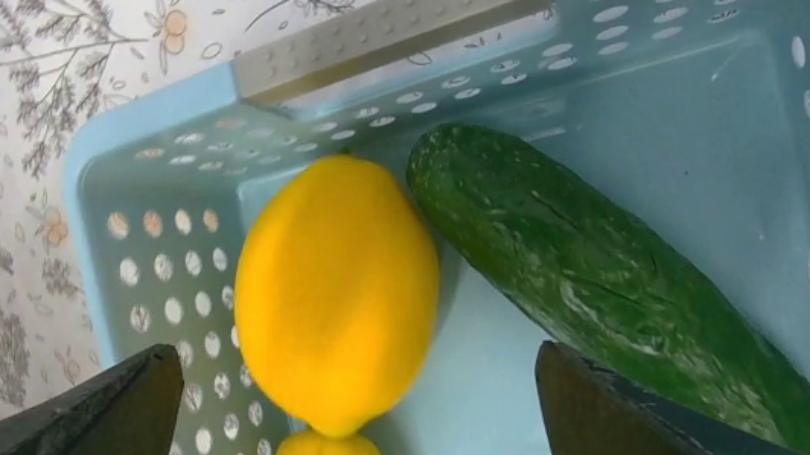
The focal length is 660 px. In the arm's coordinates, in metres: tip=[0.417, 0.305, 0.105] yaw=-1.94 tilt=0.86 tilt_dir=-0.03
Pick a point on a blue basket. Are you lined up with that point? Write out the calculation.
Blue basket: pixel (737, 79)
Spot straight below the gripper: (433, 321)
Gap right in the picture: about 0.087 m
Gap up in the picture: about 0.074 m
Picture right, in the arm's axes = (cos(yaw), sin(yaw)) = (cos(-1.94), sin(-1.94)) = (-0.361, -0.933)
Picture up, in the arm's axes = (-sin(yaw), cos(yaw)) = (0.933, -0.361)
Move = gap right * picture right + gap up * picture up = 0.087 * (-0.361, -0.933) + 0.074 * (0.933, -0.361) = (0.038, -0.108) m
Target = tip + move = (0.417, 0.305) + (0.038, -0.108) = (0.455, 0.197) m
Length of the move = sqrt(0.038^2 + (-0.108)^2) = 0.114 m
Lined up (within 0.02 m)? 0.114 >= 0.02, so no
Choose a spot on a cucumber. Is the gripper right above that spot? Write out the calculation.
Cucumber: pixel (594, 277)
Spot straight below the gripper: (433, 321)
Gap right in the picture: about 0.049 m
Gap up in the picture: about 0.016 m
Picture right, in the arm's axes = (cos(yaw), sin(yaw)) = (cos(-1.94), sin(-1.94)) = (-0.361, -0.933)
Picture up, in the arm's axes = (-sin(yaw), cos(yaw)) = (0.933, -0.361)
Move = gap right * picture right + gap up * picture up = 0.049 * (-0.361, -0.933) + 0.016 * (0.933, -0.361) = (-0.003, -0.051) m
Target = tip + move = (0.417, 0.305) + (-0.003, -0.051) = (0.414, 0.254) m
Length of the move = sqrt((-0.003)^2 + (-0.051)^2) = 0.051 m
Lined up (within 0.02 m)? 0.051 >= 0.02, so no
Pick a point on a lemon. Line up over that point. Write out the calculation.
Lemon: pixel (338, 264)
Spot straight below the gripper: (433, 321)
Gap right in the picture: about -0.022 m
Gap up in the picture: about 0.019 m
Picture right, in the arm's axes = (cos(yaw), sin(yaw)) = (cos(-1.94), sin(-1.94)) = (-0.361, -0.933)
Picture up, in the arm's axes = (-sin(yaw), cos(yaw)) = (0.933, -0.361)
Move = gap right * picture right + gap up * picture up = -0.022 * (-0.361, -0.933) + 0.019 * (0.933, -0.361) = (0.026, 0.014) m
Target = tip + move = (0.417, 0.305) + (0.026, 0.014) = (0.443, 0.319) m
Length of the move = sqrt(0.026^2 + 0.014^2) = 0.030 m
Lined up before the move (within 0.02 m)? 0.030 >= 0.02, so no
